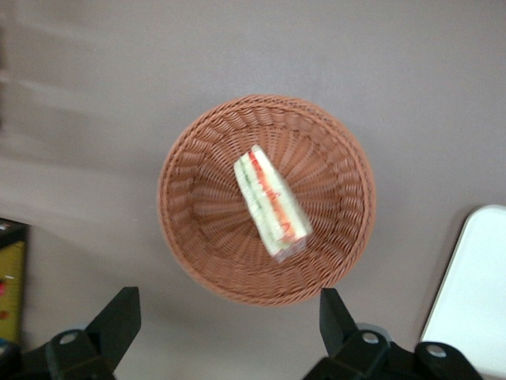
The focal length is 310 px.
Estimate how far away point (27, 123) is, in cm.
46.1
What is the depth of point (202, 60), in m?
0.43
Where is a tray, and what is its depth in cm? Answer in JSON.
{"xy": [474, 294], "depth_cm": 47.7}
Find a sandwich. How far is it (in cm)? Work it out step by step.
Position in the image: (271, 206)
Opposite edges: (249, 213), (290, 191)
Span in pixels = sqrt((290 - 249)^2 + (213 - 191)^2) = 47 px
True span ≈ 5.7 cm
Distance from the camera = focal length * true span / span in pixels = 310 * 5.7 / 47 = 37.6 cm
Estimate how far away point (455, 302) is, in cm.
48.2
